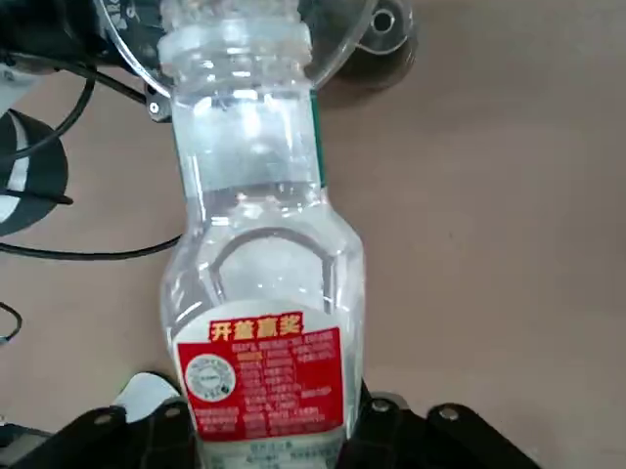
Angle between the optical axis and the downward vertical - 26 deg
